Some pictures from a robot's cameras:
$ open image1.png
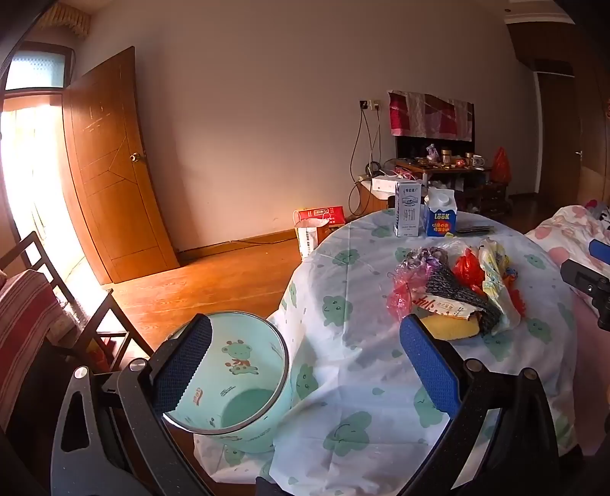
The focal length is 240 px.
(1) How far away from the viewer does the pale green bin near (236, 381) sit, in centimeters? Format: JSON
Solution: {"estimate_cm": 45}
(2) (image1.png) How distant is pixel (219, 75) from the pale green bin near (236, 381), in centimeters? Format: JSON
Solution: {"estimate_cm": 183}
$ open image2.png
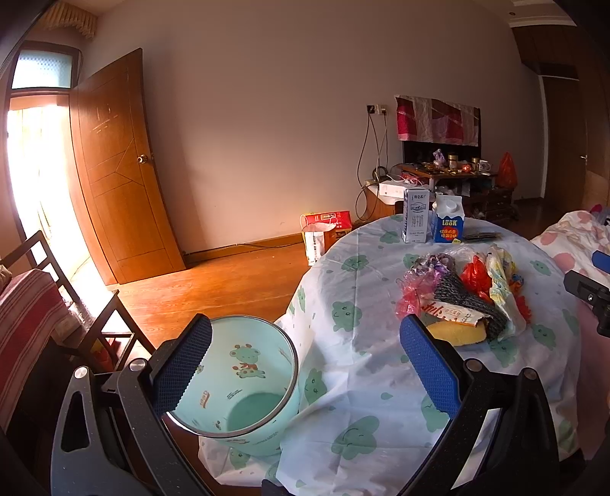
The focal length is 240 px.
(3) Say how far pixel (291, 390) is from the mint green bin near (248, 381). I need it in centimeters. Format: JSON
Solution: {"estimate_cm": 25}
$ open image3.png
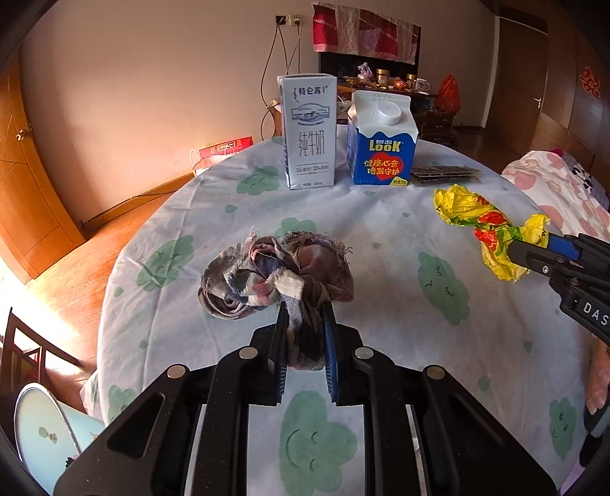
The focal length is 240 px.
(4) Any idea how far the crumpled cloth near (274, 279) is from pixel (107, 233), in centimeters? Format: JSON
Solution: {"estimate_cm": 170}
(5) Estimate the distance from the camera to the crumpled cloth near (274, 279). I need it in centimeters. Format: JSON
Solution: {"estimate_cm": 12}
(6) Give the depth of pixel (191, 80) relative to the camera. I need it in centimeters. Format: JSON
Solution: {"estimate_cm": 100}
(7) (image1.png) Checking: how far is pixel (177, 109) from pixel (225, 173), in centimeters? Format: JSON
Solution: {"estimate_cm": 66}
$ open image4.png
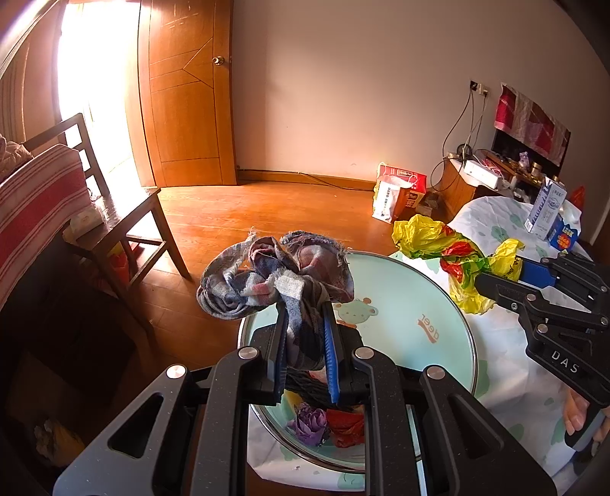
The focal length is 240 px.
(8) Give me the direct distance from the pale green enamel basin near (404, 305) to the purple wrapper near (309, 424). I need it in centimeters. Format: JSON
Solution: {"estimate_cm": 18}
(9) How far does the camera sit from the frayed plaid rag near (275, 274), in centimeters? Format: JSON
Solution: {"estimate_cm": 12}
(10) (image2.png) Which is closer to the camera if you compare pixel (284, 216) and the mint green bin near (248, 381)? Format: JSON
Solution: {"estimate": "mint green bin near (248, 381)"}
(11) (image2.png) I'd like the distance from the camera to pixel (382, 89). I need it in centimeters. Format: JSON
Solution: {"estimate_cm": 148}
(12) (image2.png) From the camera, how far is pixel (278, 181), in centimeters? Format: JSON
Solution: {"estimate_cm": 174}
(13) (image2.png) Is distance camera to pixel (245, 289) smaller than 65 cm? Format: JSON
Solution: {"estimate": false}
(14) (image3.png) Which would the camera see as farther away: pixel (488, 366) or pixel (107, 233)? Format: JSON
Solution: {"estimate": "pixel (107, 233)"}
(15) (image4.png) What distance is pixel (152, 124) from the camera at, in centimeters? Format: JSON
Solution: {"estimate_cm": 136}
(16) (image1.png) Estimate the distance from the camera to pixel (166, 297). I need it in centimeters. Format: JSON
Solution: {"estimate_cm": 143}
